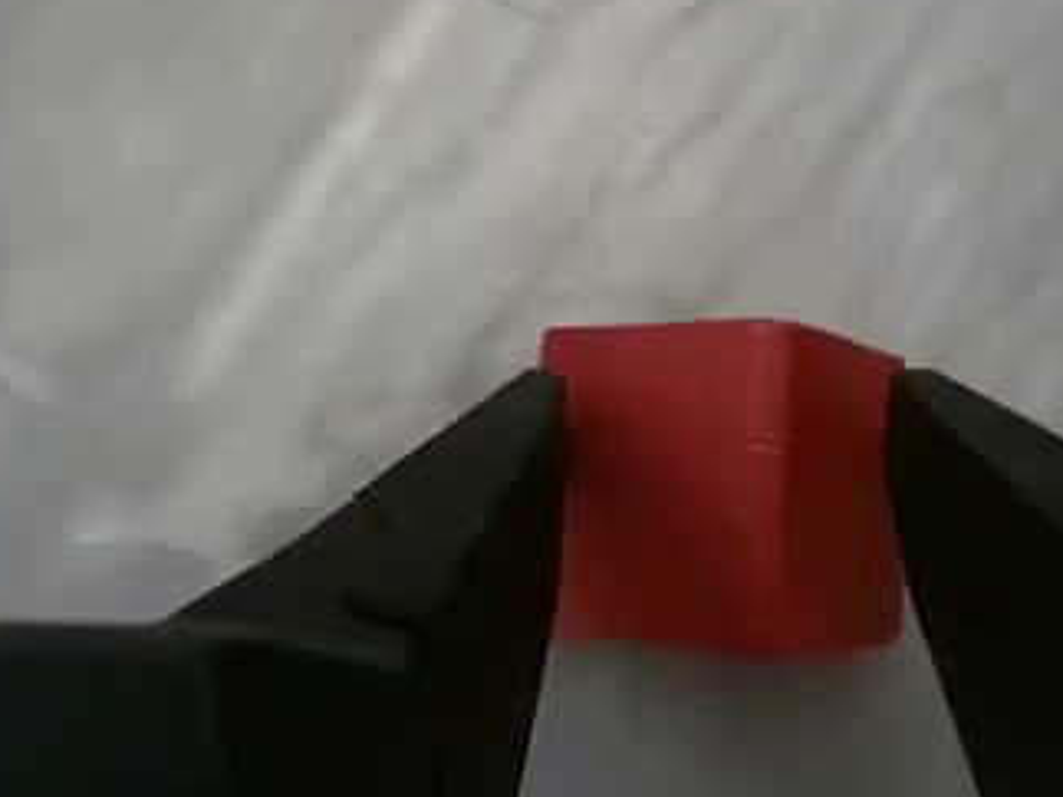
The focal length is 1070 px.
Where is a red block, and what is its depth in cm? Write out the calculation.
Pixel: (732, 531)
Edge pixels: (722, 321), (722, 650)
Size in pixels = 650 - 321 = 329 px
Actual size ≈ 3.0 cm
Depth = focal length · actual size / size in pixels = 1070 · 3.0 / 329 = 9.8 cm
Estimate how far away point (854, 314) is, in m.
0.122
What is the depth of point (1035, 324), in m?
0.124
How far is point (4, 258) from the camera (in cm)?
11.4
